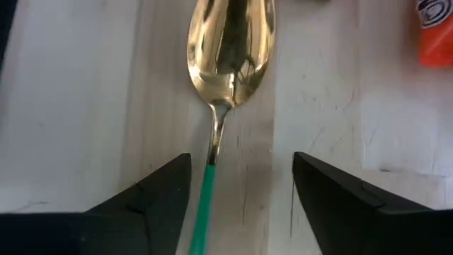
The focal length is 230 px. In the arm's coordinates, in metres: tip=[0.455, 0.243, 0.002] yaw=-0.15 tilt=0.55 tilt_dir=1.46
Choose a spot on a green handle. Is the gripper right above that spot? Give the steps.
Green handle: at (202, 209)
Spot straight below the gripper: (247, 165)
Gap right in the image: about -0.021 m
Gap up in the image: about -0.021 m
Image right, in the arm's axes = (cos(yaw), sin(yaw)) = (cos(-0.15), sin(-0.15)) = (0.989, -0.149)
Image up, in the arm's axes = (-sin(yaw), cos(yaw)) = (0.149, 0.989)
Move = gap right * image right + gap up * image up = -0.021 * (0.989, -0.149) + (-0.021) * (0.149, 0.989) = (-0.024, -0.018) m
Target = tip + move = (0.455, 0.243) + (-0.024, -0.018) = (0.431, 0.225) m
Length of the move = sqrt((-0.024)^2 + (-0.018)^2) = 0.030 m
Lined up (within 0.02 m)? 0.030 >= 0.02, so no
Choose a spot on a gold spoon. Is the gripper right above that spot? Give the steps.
Gold spoon: at (228, 49)
Spot straight below the gripper: (247, 165)
Gap right in the image: about -0.009 m
Gap up in the image: about 0.052 m
Image right, in the arm's axes = (cos(yaw), sin(yaw)) = (cos(-0.15), sin(-0.15)) = (0.989, -0.149)
Image up, in the arm's axes = (-sin(yaw), cos(yaw)) = (0.149, 0.989)
Move = gap right * image right + gap up * image up = -0.009 * (0.989, -0.149) + 0.052 * (0.149, 0.989) = (-0.001, 0.053) m
Target = tip + move = (0.455, 0.243) + (-0.001, 0.053) = (0.454, 0.296) m
Length of the move = sqrt((-0.001)^2 + 0.053^2) = 0.053 m
Lined up (within 0.02 m)? 0.053 >= 0.02, so no
